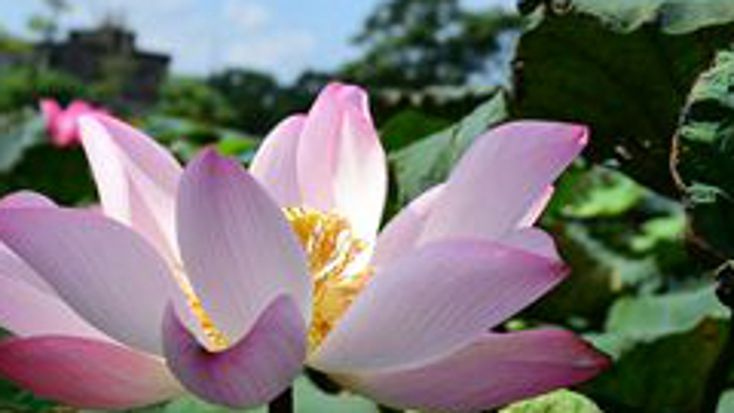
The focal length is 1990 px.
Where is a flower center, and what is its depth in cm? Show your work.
Pixel: (322, 267)
Edge pixels: (206, 338), (365, 243)
Span in the image = √((365 - 206)² + (338 - 243)²) = 185 px
True span ≈ 6.8 cm
Distance = focal length × true span / span in the image = 1990 × 6.8 / 185 = 73.1 cm
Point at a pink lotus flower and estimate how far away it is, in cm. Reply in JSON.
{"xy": [273, 270], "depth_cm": 64.6}
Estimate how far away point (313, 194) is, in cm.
75.0
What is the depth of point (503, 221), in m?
0.67
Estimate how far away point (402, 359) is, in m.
0.64
